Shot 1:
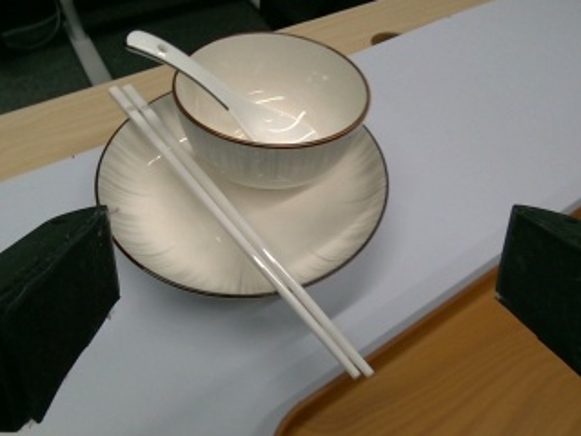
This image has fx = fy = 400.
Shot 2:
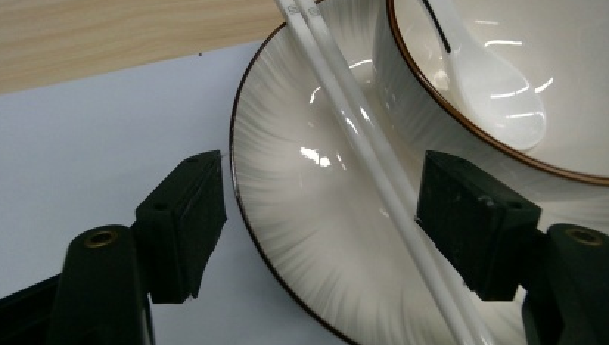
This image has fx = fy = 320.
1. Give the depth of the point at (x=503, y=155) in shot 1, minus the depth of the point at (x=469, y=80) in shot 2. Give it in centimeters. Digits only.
17.7
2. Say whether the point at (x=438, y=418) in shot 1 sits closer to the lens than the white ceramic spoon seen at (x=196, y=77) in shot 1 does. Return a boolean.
true
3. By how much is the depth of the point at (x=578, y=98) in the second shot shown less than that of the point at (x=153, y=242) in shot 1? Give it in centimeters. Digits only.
9.8
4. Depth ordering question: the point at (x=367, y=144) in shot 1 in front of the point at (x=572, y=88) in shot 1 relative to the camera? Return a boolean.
true
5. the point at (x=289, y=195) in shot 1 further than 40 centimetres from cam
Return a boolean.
false
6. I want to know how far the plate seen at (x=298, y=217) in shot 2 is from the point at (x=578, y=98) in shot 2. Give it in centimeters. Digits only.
12.9
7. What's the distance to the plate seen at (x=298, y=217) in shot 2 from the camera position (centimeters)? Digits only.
14.2
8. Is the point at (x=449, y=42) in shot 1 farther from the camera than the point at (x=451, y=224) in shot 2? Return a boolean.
true
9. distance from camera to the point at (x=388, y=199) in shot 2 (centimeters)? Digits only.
14.9
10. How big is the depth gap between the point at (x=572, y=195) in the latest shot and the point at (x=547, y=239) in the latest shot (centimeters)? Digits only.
3.0
